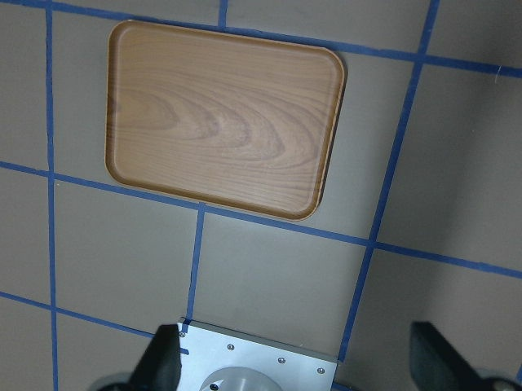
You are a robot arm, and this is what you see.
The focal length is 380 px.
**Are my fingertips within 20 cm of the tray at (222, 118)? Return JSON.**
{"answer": false}

